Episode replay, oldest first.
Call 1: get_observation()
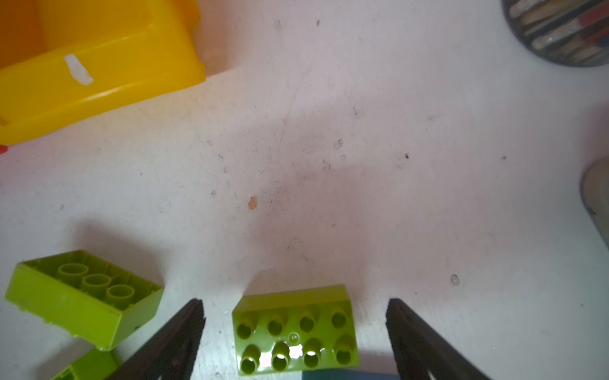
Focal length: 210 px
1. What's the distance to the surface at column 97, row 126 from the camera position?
Its depth is about 0.145 meters.
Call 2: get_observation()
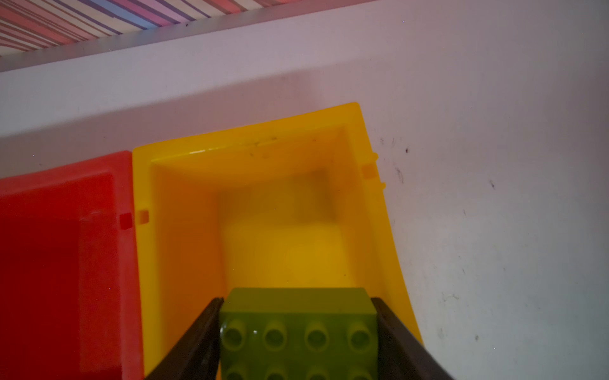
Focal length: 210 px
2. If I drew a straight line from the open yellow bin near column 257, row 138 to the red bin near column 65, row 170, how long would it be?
Around 0.102 meters.
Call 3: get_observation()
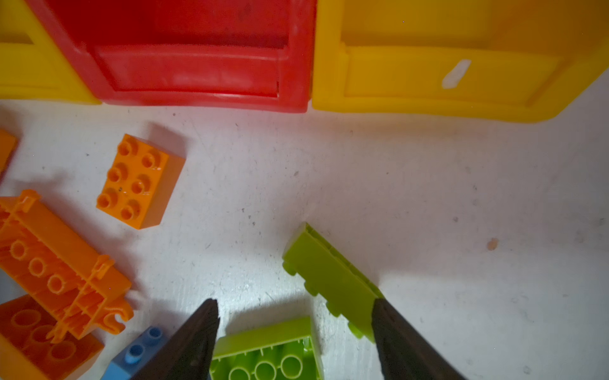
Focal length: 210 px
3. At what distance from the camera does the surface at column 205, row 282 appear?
Somewhere near 0.149 meters.
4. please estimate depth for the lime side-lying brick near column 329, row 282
The camera is 0.114 meters from the lime side-lying brick near column 329, row 282.
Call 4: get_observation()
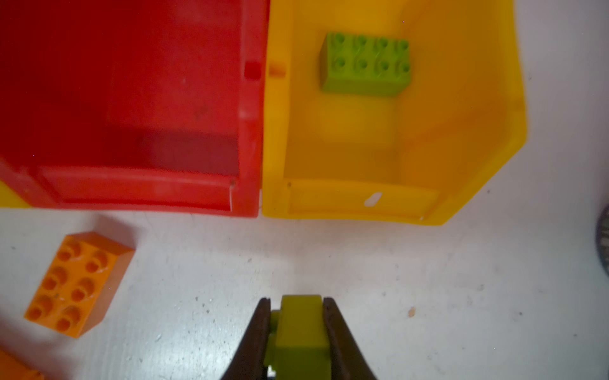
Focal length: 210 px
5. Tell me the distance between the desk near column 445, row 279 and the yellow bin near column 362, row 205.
roughly 0.110 meters
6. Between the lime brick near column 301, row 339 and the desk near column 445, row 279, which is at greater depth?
The desk is the farther one.
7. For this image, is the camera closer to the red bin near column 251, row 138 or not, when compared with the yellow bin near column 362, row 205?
yes
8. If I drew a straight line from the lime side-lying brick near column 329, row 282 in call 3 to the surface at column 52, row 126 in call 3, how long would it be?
The distance is about 0.220 meters.
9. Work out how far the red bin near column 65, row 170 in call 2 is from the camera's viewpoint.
0.111 meters or so.
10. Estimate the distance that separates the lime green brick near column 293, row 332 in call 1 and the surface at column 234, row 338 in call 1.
Estimated: 0.032 meters.
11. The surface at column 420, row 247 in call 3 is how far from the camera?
Roughly 0.138 meters.
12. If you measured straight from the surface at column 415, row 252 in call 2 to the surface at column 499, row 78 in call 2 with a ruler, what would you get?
Around 0.166 meters.
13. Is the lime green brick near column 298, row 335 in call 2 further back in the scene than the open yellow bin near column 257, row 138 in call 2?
no
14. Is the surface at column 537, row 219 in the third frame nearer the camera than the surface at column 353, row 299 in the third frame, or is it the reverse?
The surface at column 353, row 299 in the third frame is closer.
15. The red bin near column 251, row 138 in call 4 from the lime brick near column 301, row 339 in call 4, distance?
It's about 0.071 meters.
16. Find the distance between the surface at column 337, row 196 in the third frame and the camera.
0.142 meters or so.
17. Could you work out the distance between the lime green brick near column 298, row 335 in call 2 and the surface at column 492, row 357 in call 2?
I'd say 0.186 meters.
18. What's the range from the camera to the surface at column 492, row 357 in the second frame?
That's 0.156 meters.
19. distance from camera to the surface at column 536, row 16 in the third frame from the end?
Close to 0.199 meters.
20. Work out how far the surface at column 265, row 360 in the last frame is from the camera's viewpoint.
Roughly 0.061 meters from the viewpoint.
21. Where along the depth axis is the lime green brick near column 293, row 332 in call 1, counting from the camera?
Approximately 0.111 meters.
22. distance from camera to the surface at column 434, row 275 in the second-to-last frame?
The depth is 0.138 meters.
